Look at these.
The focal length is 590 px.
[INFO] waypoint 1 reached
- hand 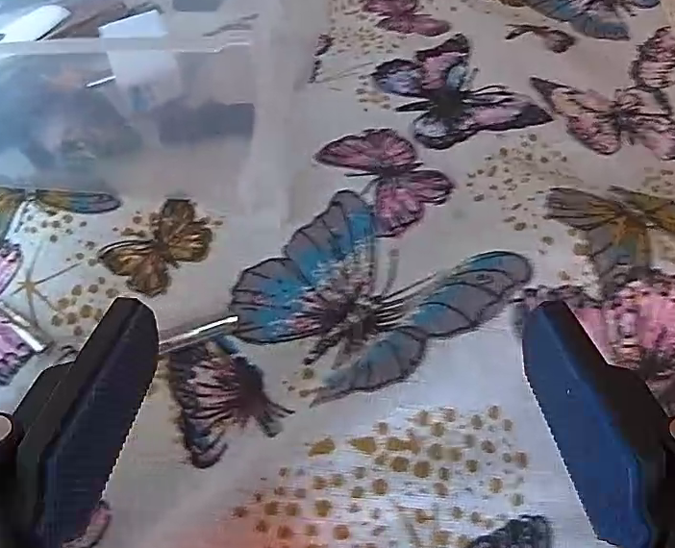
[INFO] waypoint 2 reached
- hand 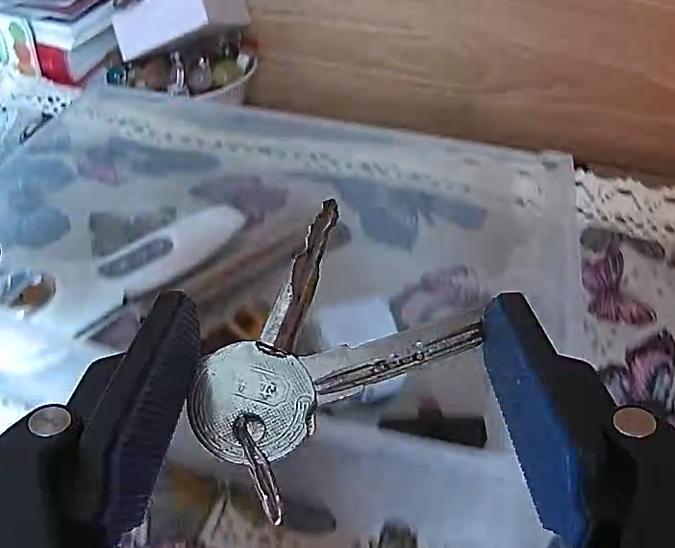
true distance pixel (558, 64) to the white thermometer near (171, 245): 272 millimeters
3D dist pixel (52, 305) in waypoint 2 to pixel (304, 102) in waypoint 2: 266 millimeters
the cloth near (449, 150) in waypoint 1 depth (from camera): 232 millimeters
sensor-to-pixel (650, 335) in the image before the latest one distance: 164 millimeters
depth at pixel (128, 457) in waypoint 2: 79 millimeters
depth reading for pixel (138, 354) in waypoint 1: 105 millimeters
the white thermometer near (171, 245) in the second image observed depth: 285 millimeters
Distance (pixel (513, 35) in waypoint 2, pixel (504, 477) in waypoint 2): 277 millimeters
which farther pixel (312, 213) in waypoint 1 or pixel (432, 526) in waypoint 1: pixel (312, 213) in waypoint 1
